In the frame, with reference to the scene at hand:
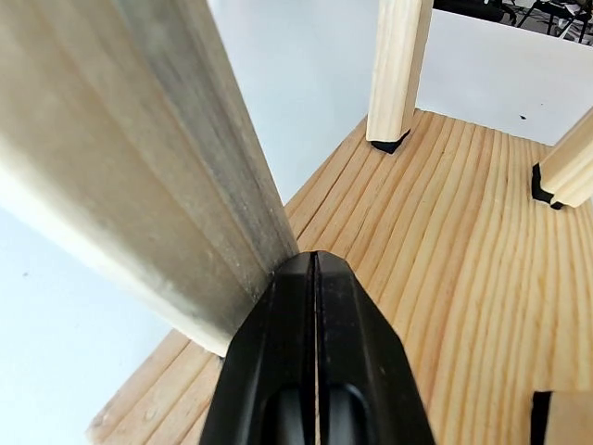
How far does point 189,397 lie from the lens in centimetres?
9.0

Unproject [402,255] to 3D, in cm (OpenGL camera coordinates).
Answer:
(4.6, -0.7, -13.4)

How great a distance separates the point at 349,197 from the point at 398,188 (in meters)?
0.031

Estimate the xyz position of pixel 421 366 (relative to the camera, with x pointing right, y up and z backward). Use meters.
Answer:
(0.042, -0.046, -0.103)

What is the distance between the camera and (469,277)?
0.129m

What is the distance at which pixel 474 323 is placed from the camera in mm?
114

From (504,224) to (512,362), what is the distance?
7.6cm

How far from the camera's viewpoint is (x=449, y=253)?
136 mm

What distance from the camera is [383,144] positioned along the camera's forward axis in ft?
0.598

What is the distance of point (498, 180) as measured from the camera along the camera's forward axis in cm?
17.6

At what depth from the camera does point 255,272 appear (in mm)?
81

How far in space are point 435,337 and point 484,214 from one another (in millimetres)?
85

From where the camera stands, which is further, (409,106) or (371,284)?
(409,106)

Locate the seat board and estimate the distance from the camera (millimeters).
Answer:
(445, 269), 130 millimeters

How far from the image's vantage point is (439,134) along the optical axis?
210 mm

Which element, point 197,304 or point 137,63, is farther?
point 197,304

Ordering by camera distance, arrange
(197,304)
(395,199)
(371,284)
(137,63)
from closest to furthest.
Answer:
(137,63), (197,304), (371,284), (395,199)

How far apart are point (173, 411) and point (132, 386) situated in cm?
1.9
